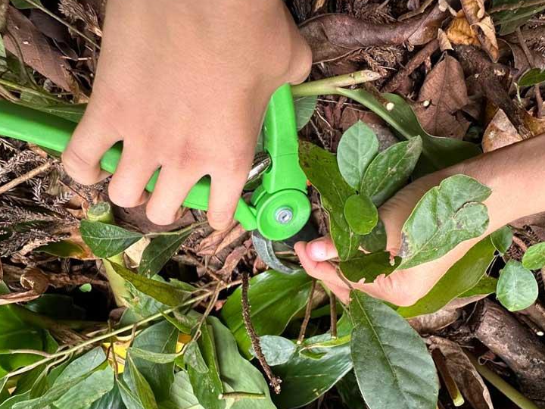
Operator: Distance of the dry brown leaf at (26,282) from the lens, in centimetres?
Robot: Its depth is about 35.2cm.
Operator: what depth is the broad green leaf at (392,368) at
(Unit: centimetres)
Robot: Roughly 28.3cm from the viewpoint.
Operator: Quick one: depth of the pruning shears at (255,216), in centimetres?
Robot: I'd say 29.3cm.
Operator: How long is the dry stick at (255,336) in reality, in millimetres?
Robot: Around 59mm, longest side.
